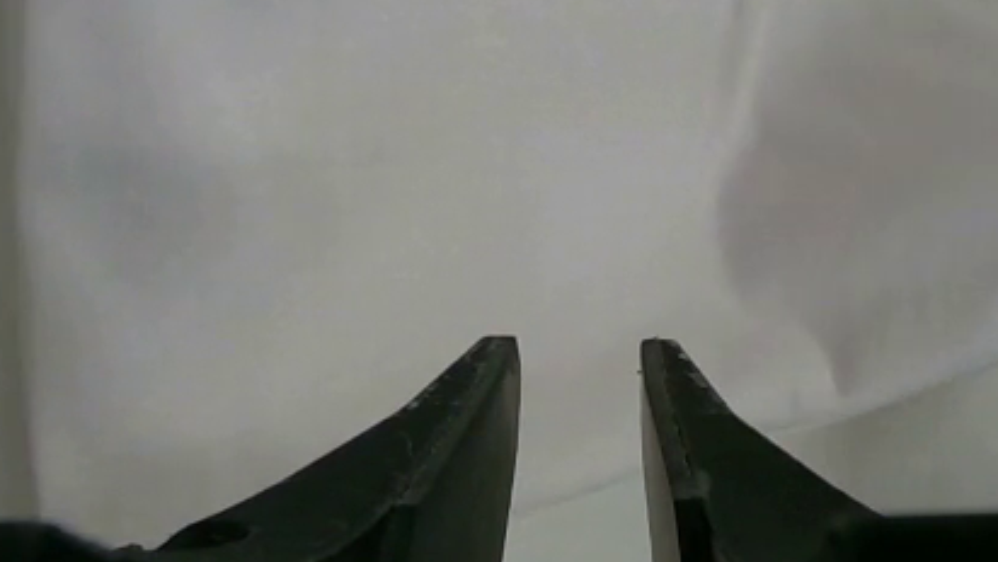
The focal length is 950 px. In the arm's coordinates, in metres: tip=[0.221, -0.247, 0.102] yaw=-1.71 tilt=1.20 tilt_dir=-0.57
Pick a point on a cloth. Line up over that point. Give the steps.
Cloth: pixel (345, 132)
Going straight down, the gripper lands at: (294, 367)
Offset right in the picture ~ 0.009 m
Offset up in the picture ~ 0.055 m
Picture right, in the arm's axes = (cos(yaw), sin(yaw)) = (cos(-1.71), sin(-1.71)) = (-0.139, -0.990)
Picture up, in the arm's axes = (-sin(yaw), cos(yaw)) = (0.990, -0.139)
Move = offset right * picture right + offset up * picture up = 0.009 * (-0.139, -0.990) + 0.055 * (0.990, -0.139) = (0.053, -0.017) m
Goal = tip + move = (0.221, -0.247) + (0.053, -0.017) = (0.274, -0.264) m
Length of the move = sqrt(0.053**2 + (-0.017)**2) = 0.056 m
Lined up before moving (within 0.02 m)? 0.056 >= 0.02, so no
